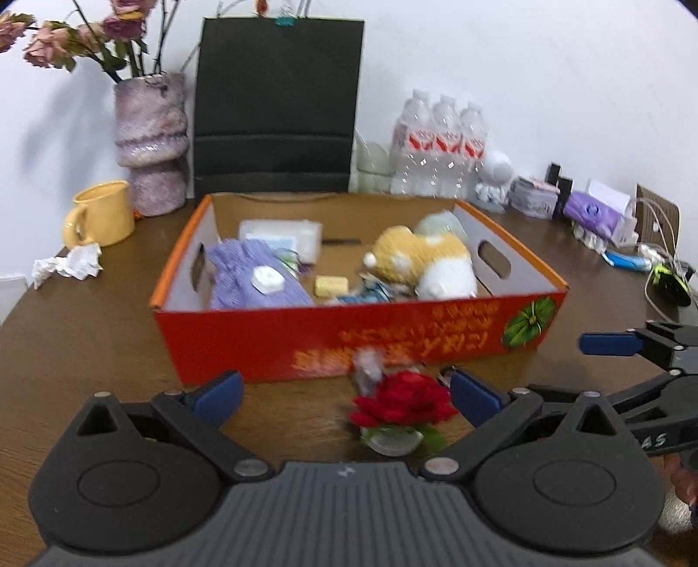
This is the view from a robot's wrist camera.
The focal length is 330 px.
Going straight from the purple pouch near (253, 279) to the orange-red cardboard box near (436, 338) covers 6.2in.
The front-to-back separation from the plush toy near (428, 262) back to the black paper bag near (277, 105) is 4.5in.
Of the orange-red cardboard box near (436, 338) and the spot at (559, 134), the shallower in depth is the orange-red cardboard box near (436, 338).
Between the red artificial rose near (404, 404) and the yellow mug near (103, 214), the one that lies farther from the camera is the yellow mug.
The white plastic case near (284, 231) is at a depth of 13.1in.
